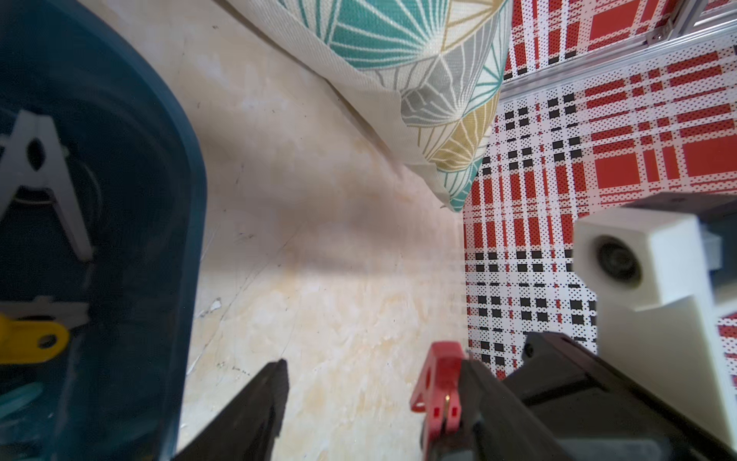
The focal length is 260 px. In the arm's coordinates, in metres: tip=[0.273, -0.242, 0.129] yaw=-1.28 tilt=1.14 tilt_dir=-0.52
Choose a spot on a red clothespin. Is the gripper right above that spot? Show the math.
Red clothespin: pixel (436, 399)
Spot straight below the gripper: (207, 340)
Error right in the picture: about 0.020 m
Error up in the picture: about -0.011 m
Picture right, in the arm's axes = (cos(yaw), sin(yaw)) = (cos(-1.28), sin(-1.28)) = (0.287, -0.958)
Picture up, in the arm's axes = (-sin(yaw), cos(yaw)) = (0.958, 0.287)
Move = error right * picture right + error up * picture up = 0.020 * (0.287, -0.958) + (-0.011) * (0.958, 0.287) = (-0.005, -0.022) m
Goal = tip + move = (0.273, -0.242) + (-0.005, -0.022) = (0.268, -0.264) m
Length of the move = sqrt((-0.005)^2 + (-0.022)^2) = 0.023 m
Lined up (within 0.02 m)? 0.023 >= 0.02, so no
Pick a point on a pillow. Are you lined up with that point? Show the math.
Pillow: pixel (413, 58)
Spot straight below the gripper: (207, 340)
Error right in the picture: about 0.045 m
Error up in the picture: about 0.162 m
Picture right, in the arm's axes = (cos(yaw), sin(yaw)) = (cos(-1.28), sin(-1.28)) = (0.287, -0.958)
Picture up, in the arm's axes = (-sin(yaw), cos(yaw)) = (0.958, 0.287)
Move = error right * picture right + error up * picture up = 0.045 * (0.287, -0.958) + 0.162 * (0.958, 0.287) = (0.168, 0.003) m
Goal = tip + move = (0.273, -0.242) + (0.168, 0.003) = (0.441, -0.239) m
Length of the move = sqrt(0.168^2 + 0.003^2) = 0.168 m
Lined up (within 0.02 m)? 0.168 >= 0.02, so no
